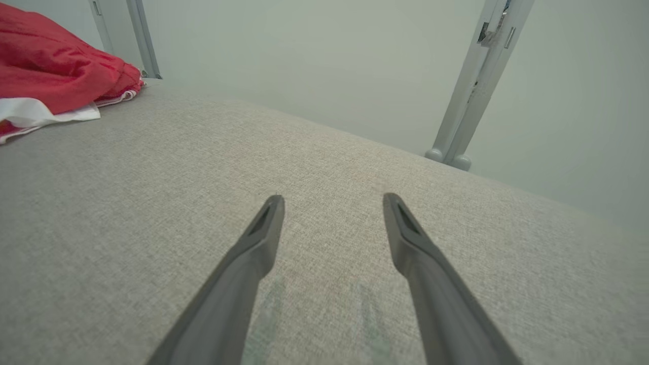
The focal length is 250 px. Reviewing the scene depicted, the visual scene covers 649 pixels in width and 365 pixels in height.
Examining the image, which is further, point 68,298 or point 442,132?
point 442,132

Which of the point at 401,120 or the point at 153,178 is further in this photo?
the point at 401,120

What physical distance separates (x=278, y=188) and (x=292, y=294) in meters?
0.088

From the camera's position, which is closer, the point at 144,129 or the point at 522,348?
the point at 522,348

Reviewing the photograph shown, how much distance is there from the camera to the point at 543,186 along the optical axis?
20.69 inches

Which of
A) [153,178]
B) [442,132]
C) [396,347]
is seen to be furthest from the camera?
[442,132]

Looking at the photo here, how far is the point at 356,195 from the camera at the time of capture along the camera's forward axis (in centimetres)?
19.9

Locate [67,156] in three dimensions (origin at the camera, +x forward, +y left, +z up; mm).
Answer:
(209, 224, 22)

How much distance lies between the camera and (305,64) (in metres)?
0.608

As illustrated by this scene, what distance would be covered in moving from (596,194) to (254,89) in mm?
835

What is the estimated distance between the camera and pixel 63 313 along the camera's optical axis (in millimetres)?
109

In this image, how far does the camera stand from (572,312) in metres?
0.134

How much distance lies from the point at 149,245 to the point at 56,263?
0.155 ft

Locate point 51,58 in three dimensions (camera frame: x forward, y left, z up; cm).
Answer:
(24.6, 28.7, 13.0)

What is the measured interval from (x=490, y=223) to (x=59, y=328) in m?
0.265

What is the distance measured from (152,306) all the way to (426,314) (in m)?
0.122

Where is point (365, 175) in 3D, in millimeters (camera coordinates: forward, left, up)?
(226, -38, 6)

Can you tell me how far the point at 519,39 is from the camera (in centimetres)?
43.2

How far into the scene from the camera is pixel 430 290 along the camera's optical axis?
0.068 metres

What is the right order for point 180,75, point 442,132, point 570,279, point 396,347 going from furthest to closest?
point 180,75, point 442,132, point 570,279, point 396,347

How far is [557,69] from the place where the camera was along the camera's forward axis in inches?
16.75

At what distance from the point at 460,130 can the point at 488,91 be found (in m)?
0.093

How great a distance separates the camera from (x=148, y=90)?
1.184 ft
